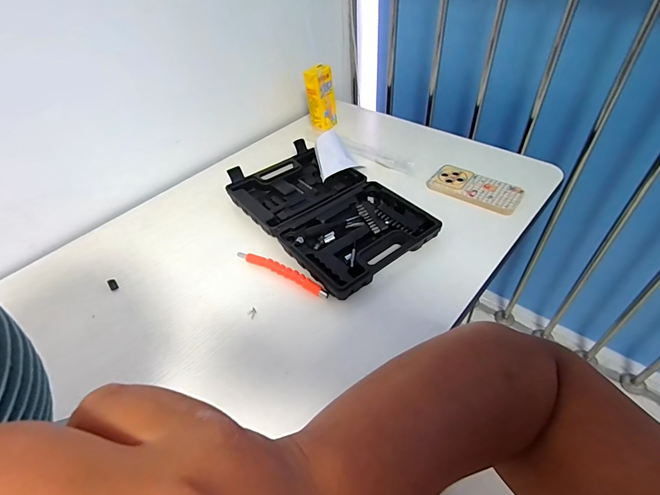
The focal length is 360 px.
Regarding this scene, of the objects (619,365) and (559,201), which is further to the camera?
(619,365)

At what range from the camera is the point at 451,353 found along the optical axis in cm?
21.2

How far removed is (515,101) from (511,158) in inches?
6.85

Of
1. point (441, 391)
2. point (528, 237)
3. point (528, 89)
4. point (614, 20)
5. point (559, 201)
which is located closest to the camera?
point (441, 391)

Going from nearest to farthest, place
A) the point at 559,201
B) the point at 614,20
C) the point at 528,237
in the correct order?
1. the point at 614,20
2. the point at 559,201
3. the point at 528,237

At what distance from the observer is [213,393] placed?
0.418 meters

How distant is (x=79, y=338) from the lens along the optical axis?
1.552 ft

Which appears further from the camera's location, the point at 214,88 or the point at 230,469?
the point at 214,88

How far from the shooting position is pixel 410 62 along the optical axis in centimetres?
99.1

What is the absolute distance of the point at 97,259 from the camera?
1.998 ft

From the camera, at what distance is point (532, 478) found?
20.5 centimetres

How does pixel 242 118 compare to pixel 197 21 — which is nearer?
pixel 197 21

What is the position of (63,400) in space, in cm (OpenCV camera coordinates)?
(-27.9, 16.2, 38.2)

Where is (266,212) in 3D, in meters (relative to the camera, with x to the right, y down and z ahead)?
(-0.104, -0.057, 0.604)

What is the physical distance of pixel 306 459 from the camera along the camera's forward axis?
13.2 centimetres

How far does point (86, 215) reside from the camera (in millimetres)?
668

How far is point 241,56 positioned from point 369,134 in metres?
0.406

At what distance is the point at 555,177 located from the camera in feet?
2.186

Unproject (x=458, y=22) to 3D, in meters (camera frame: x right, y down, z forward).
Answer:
(0.306, -0.532, 0.862)

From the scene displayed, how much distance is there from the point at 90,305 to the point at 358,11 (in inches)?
36.78

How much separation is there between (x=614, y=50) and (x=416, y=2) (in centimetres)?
45.0

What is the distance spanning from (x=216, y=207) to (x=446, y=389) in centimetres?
58.7

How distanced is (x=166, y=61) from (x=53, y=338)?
534 mm
